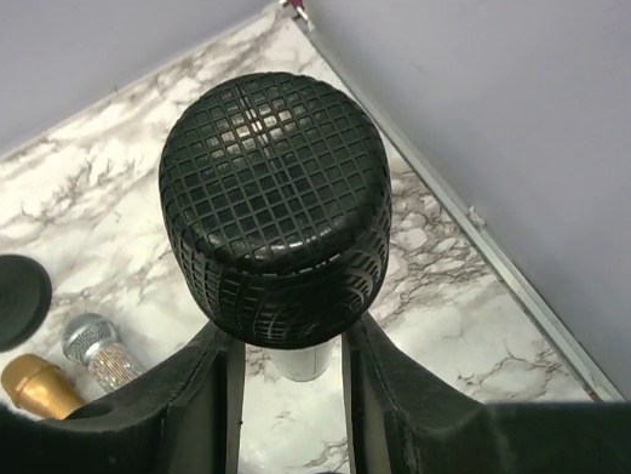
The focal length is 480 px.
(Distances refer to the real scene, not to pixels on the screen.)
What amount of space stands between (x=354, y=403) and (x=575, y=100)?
0.299 meters

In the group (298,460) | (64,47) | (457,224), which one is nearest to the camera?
(298,460)

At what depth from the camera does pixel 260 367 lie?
0.463 metres

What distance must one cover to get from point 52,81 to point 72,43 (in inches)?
2.20

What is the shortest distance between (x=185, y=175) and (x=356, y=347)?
0.053m

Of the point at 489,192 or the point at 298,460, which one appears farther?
the point at 489,192

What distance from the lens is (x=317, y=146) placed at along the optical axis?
88 millimetres

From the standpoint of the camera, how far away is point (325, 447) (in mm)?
429

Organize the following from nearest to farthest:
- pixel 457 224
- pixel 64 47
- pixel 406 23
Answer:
1. pixel 406 23
2. pixel 457 224
3. pixel 64 47

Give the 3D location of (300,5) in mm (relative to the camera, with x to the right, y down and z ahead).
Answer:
(-20, -315, 658)

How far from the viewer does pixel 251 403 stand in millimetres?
451

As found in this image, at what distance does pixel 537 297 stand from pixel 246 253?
17.94 inches

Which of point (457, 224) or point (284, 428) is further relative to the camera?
point (457, 224)

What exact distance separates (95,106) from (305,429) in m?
0.476

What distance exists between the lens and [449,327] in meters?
0.458

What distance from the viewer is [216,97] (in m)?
0.093

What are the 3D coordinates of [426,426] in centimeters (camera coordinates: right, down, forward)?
(1.4, 2.4, 5.9)

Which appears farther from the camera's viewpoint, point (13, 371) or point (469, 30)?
point (13, 371)

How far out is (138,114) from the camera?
599mm

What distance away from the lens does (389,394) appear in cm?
7.9

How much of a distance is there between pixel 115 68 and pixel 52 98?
0.085 metres

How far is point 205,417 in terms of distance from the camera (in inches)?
3.45

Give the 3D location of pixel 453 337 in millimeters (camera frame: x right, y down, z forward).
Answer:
(133, 97, 455)
